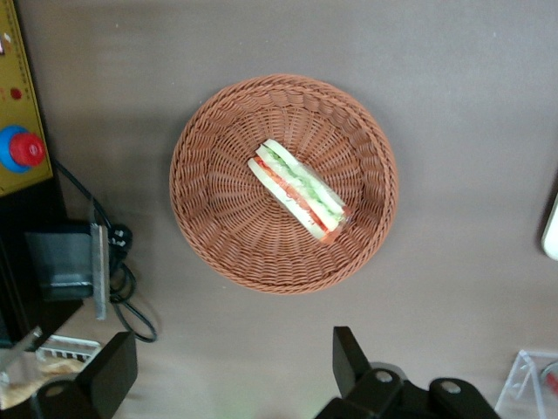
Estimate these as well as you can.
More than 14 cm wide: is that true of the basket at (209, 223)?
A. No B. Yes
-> B
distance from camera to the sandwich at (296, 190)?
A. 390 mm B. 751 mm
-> A
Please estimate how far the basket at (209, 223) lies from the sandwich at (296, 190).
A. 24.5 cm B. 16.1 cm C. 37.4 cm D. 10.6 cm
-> B
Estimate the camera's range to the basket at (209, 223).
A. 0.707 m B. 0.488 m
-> B
